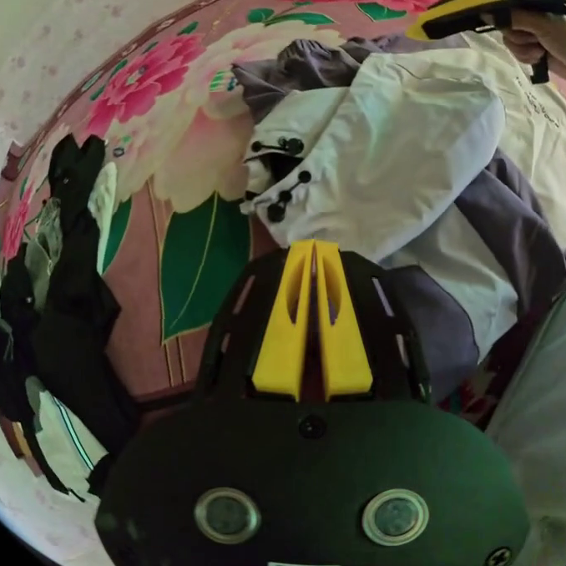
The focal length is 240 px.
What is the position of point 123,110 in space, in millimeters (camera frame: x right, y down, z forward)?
(-553, -525, 541)

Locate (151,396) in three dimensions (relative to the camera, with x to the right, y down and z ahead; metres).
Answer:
(-0.214, 0.188, 0.335)

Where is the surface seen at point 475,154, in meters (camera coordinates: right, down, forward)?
(0.222, -0.143, 0.186)

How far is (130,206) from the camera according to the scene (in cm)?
41.7

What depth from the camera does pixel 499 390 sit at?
21.1 cm

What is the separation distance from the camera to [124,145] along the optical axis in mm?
481

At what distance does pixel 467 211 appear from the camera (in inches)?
7.96

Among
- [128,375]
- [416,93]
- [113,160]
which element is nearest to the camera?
[416,93]

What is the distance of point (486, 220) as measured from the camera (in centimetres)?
18.9

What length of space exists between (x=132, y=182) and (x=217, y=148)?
223 millimetres

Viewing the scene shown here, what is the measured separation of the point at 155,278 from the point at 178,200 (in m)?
0.14

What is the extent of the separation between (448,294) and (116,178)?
2.220 feet

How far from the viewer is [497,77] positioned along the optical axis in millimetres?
216

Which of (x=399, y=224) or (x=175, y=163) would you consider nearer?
(x=399, y=224)

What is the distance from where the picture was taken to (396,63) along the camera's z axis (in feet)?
0.79

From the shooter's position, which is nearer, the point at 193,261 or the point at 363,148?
the point at 363,148

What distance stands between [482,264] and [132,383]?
0.53 meters

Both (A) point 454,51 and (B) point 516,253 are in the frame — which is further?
(A) point 454,51

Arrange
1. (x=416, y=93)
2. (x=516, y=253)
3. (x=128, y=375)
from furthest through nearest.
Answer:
(x=128, y=375), (x=416, y=93), (x=516, y=253)

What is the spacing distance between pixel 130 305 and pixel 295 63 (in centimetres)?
50.3

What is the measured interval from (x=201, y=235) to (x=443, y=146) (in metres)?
0.35

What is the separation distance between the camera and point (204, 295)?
332mm

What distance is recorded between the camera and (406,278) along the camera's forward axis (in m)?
0.23
